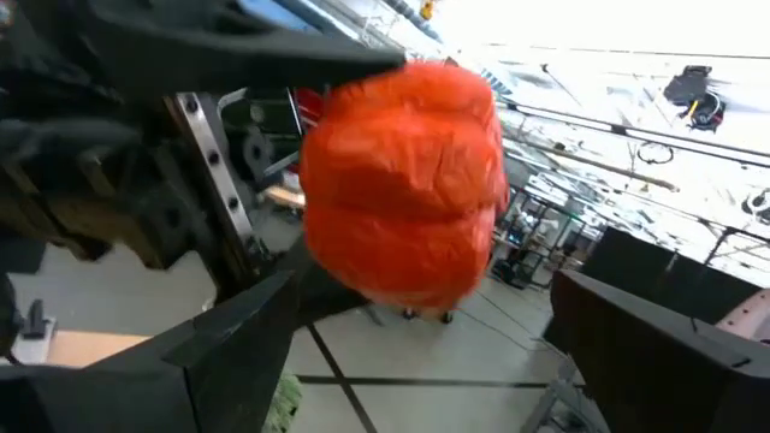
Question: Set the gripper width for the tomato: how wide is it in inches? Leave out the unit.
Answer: 2.5

